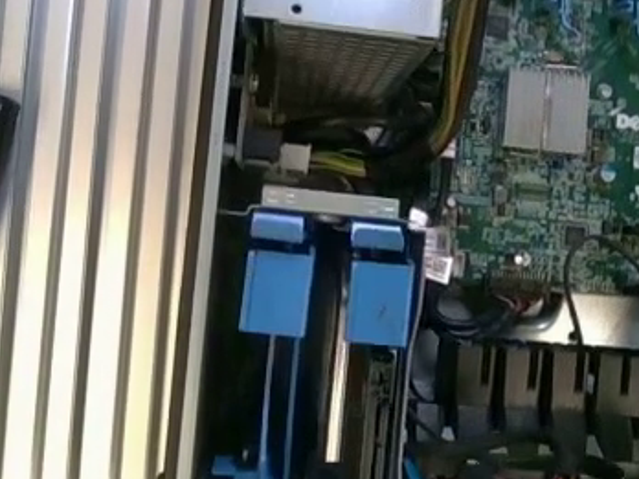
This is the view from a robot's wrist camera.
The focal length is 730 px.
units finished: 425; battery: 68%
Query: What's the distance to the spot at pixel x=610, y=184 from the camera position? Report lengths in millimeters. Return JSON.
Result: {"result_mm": 368}
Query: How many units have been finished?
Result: 425 units
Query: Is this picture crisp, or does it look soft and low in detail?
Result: It looks somewhat soft, with fine details and small print hard to make out.
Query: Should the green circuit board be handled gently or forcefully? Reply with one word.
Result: Gently
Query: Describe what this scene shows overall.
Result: The view looks into the inside of an open computer, with a green circuit board on the right and a perforated metal box at the top. Two bright blue plastic pieces sit in the middle among dark cables. A ridged, shiny metallic surface fills the left side.
